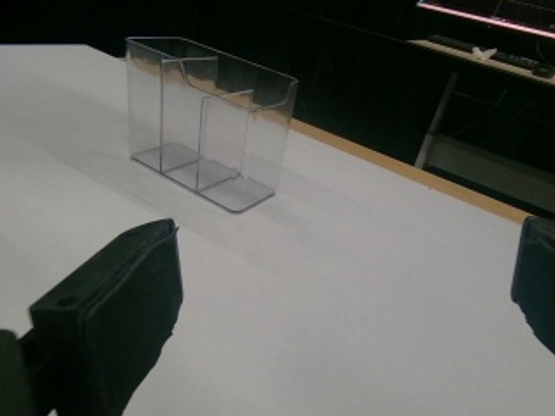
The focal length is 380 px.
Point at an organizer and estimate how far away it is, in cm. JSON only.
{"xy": [211, 100], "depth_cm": 26.6}
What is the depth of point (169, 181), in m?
0.321
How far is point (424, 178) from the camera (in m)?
0.511
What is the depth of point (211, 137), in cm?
28.2
